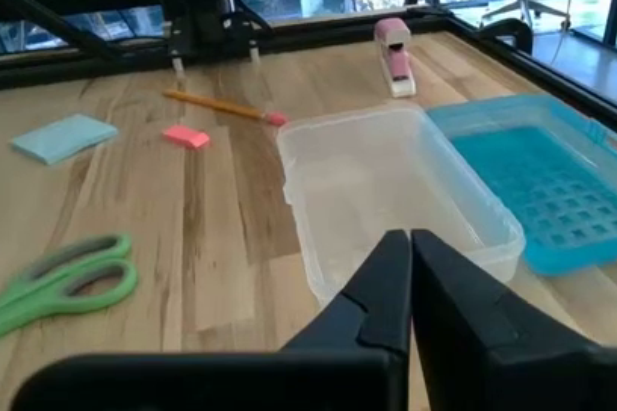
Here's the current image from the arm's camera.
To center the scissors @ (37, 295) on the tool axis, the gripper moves 8.6 in to the left and 5.0 in down.
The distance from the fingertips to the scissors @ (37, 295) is 11.8 in.
